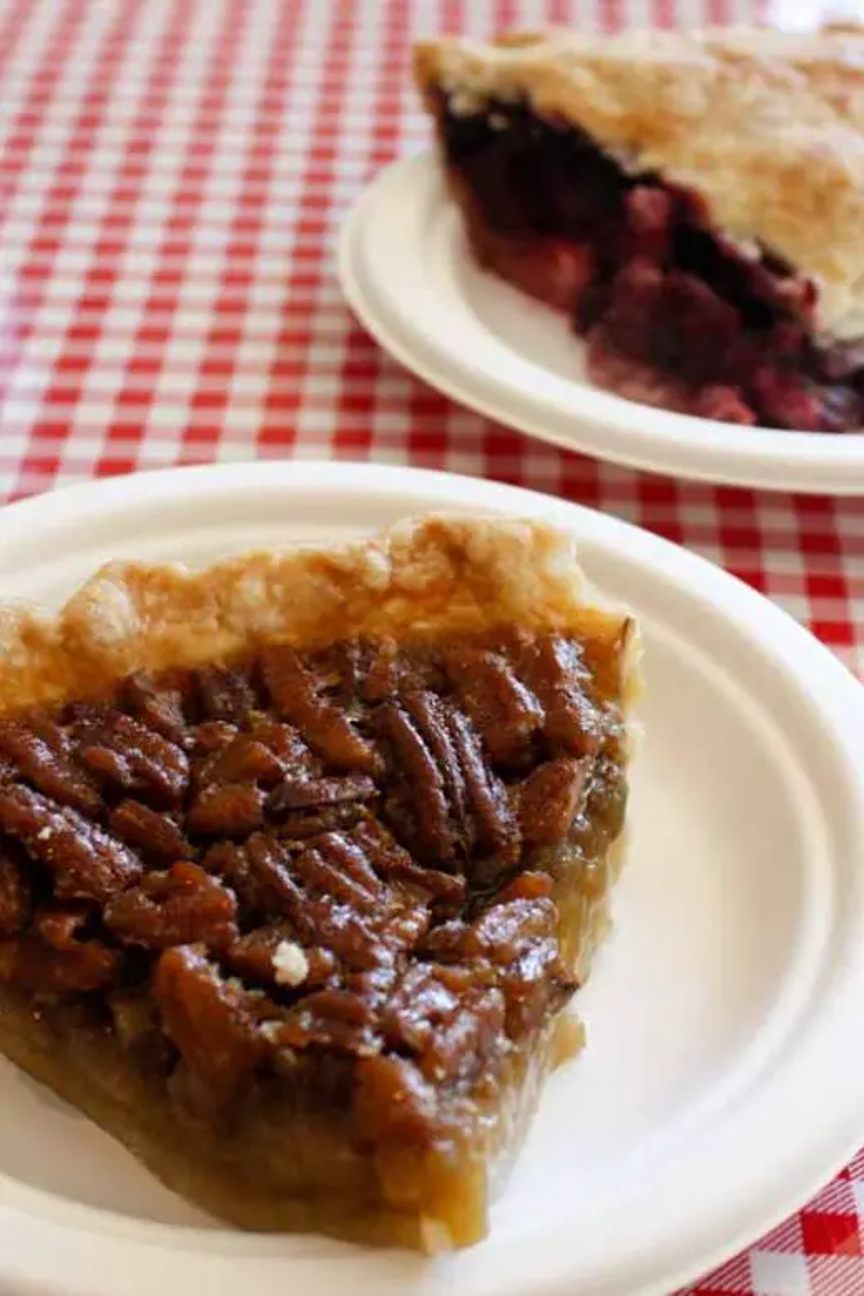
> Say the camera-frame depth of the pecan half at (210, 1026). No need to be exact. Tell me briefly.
Somewhere near 31cm.
